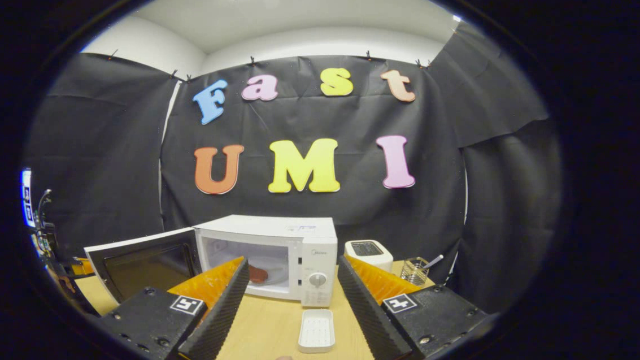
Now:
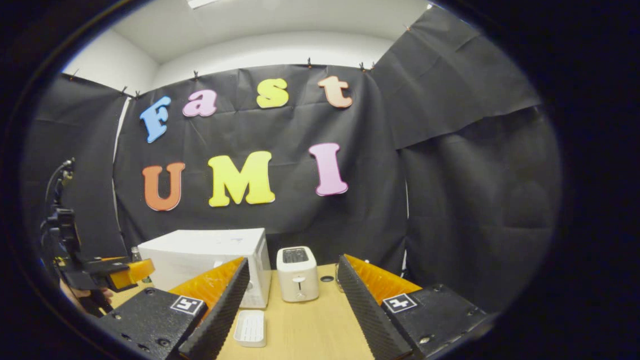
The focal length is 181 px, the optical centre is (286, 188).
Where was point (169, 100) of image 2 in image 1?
[225, 84]
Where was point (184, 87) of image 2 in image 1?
[241, 71]
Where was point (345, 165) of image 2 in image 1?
[412, 159]
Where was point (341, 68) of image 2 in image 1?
[399, 63]
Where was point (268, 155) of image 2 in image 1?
[334, 143]
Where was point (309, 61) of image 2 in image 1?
[368, 54]
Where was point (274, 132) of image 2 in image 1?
[339, 120]
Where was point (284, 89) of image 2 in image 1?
[347, 79]
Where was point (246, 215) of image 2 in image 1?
[308, 203]
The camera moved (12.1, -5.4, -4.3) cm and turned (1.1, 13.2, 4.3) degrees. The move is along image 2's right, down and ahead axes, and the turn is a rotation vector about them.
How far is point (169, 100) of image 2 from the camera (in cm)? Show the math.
In image 1: (225, 84)
Lens distortion: too large to triangulate
Depth by eye ≈ 92.0 cm
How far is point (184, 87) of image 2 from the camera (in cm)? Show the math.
In image 1: (241, 71)
Lens distortion: too large to triangulate
Depth by eye ≈ 93.8 cm
